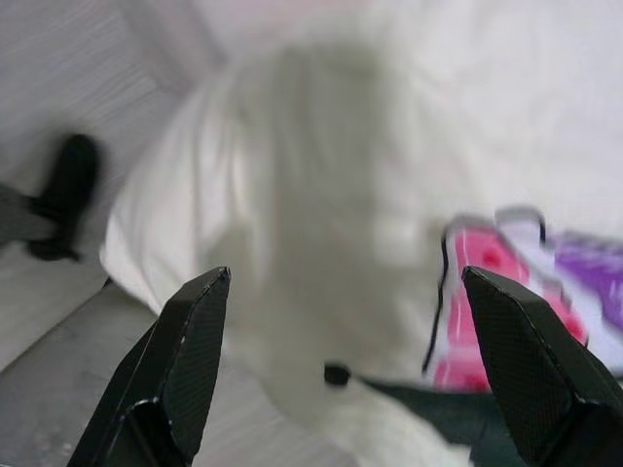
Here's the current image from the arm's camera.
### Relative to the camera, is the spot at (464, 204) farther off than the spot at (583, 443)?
Yes

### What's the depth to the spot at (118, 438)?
2.5 inches

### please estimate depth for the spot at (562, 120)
7.9 inches

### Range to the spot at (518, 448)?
3.3 inches

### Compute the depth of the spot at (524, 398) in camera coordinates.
3.2 inches

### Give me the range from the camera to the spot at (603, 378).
2.8 inches

